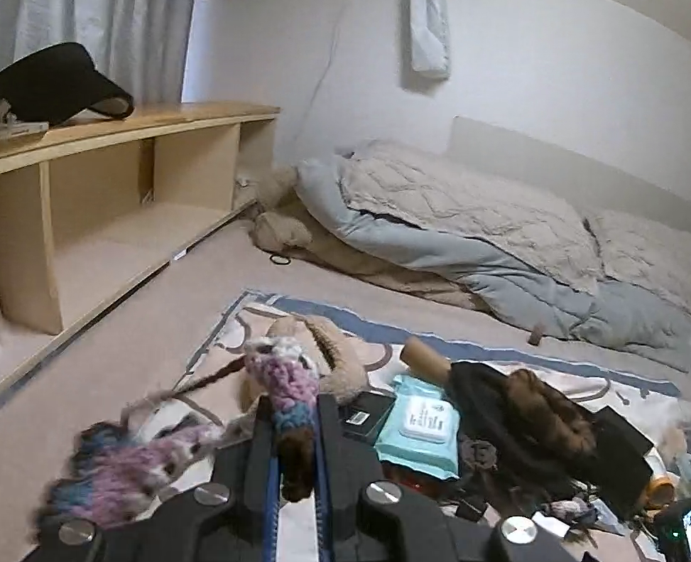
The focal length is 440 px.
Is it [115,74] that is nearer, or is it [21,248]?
[21,248]

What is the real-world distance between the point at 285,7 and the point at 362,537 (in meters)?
1.492

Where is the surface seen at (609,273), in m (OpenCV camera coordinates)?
(0.690, -0.027, 0.986)

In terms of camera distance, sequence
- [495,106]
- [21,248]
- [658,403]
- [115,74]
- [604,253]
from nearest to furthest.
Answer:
[21,248] < [658,403] < [115,74] < [604,253] < [495,106]

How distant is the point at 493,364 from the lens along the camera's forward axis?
27.13 inches

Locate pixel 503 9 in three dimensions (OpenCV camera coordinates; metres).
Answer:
(0.530, -0.864, 1.139)

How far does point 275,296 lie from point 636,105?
137.2 centimetres

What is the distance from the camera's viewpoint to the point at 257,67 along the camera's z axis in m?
1.304

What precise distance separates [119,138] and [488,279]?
0.802 metres

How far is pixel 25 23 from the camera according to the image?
56.5 cm

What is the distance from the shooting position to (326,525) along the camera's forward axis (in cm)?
7.5

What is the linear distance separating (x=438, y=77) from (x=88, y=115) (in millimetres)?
1052

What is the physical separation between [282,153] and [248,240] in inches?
18.95

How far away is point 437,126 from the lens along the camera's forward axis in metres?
1.317

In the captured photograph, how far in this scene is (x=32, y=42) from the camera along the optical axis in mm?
600

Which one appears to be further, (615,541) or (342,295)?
(342,295)

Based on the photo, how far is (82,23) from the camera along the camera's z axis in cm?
71.1

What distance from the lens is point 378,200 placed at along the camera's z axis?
99.8 cm

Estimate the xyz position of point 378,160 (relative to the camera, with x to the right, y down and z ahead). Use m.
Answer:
(0.088, -0.300, 1.068)

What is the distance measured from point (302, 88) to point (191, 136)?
1.456 feet

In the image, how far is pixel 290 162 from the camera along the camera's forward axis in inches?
55.71

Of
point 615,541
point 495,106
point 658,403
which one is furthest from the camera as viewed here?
point 495,106

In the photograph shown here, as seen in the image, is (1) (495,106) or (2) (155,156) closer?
(2) (155,156)
